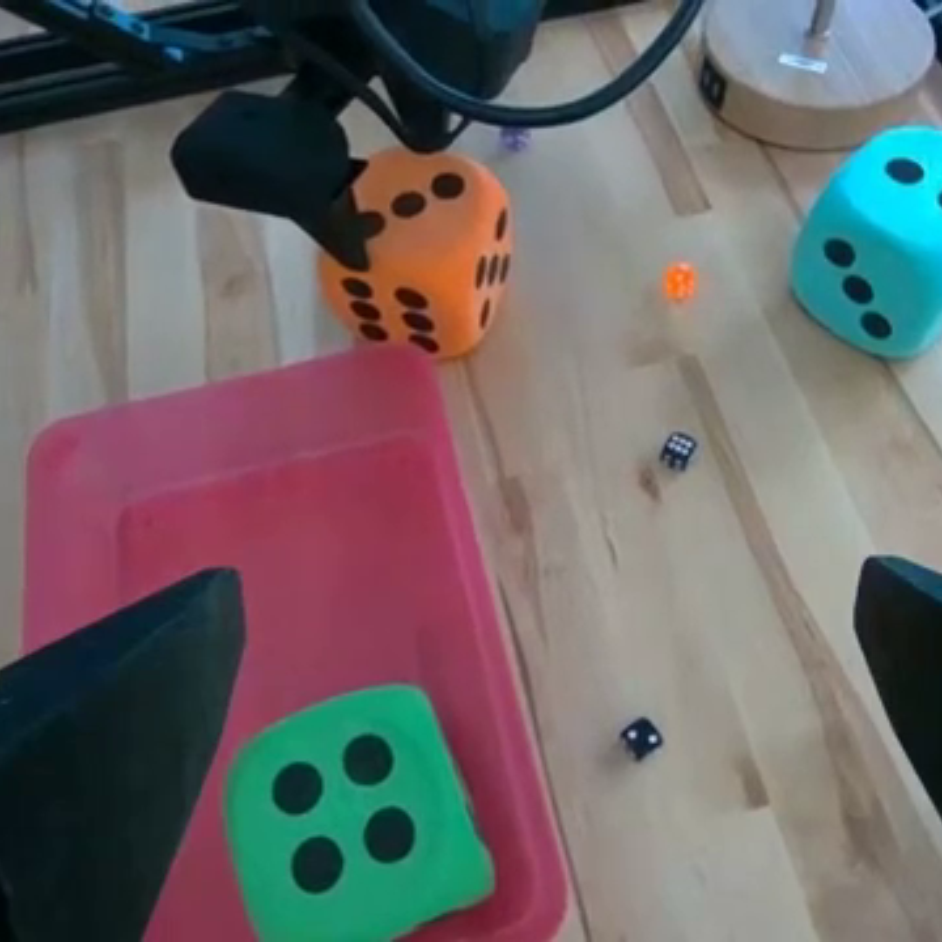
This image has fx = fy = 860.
> Answer true or false: in the wrist camera view, the gripper is to the left of the orange die at (422,299).
False
> Would a right-to-left scan of this photo reach the teal die at (922,208) before the green die at (365,862)?
Yes
> Would someone who claims the pink bin at (276,474) lies right of the image centre be mistaken?
Yes
> Measuring each object's horizontal distance from the right edge of the image, which is closer, the orange die at (422,299) or the teal die at (922,208)?
The teal die
> If the image is split into two equal columns numbered 0 and 1 from the right, which holds the pink bin at (276,474), column 1 or column 0?
Column 1
> If I tell the robot to shift its gripper leftward in the camera frame, will that help it reach the green die at (365,862)?
Yes
